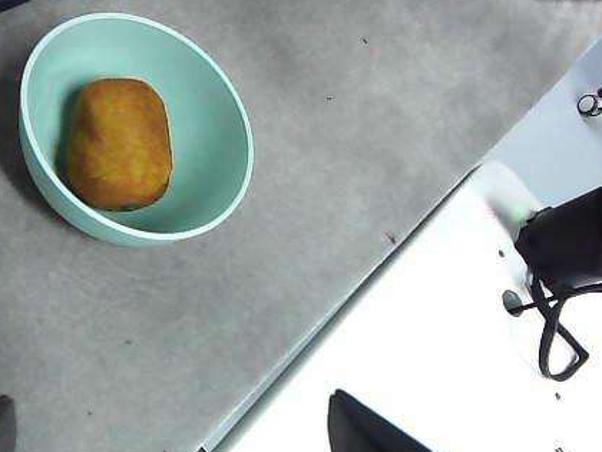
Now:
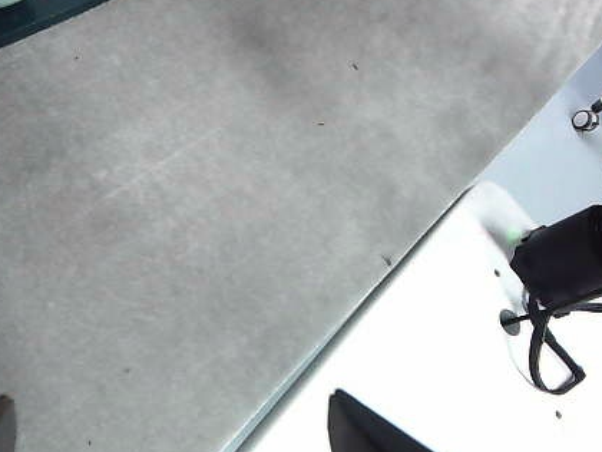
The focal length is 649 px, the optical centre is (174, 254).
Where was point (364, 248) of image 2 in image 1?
[369, 226]
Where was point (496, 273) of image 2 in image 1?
[500, 254]
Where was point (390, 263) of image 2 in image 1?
[395, 241]
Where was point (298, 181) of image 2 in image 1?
[304, 156]
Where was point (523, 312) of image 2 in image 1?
[527, 293]
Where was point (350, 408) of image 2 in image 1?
on the gripper
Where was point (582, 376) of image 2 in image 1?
[586, 356]
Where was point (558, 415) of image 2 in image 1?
[557, 396]
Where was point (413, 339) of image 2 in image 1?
[415, 317]
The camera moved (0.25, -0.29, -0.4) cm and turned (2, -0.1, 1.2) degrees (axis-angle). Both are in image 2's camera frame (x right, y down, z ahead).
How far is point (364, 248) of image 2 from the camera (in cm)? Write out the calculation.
Match in image 1: (369, 226)
Lens distortion: small
Without the rotation = (369, 226) rotated by (-2, 0.1, -1.2) degrees = (370, 245)
Disparity in x = 370 − 364 = 6 px, too small to triangulate
Estimated depth ≈ 43.7 cm
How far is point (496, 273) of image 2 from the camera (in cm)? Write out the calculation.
Match in image 1: (500, 254)
Lens distortion: small
Without the rotation = (500, 254) rotated by (-2, 0.1, -1.2) degrees = (502, 270)
Disparity in x = 502 − 496 = 6 px, too small to triangulate
Estimated depth ≈ 48.2 cm
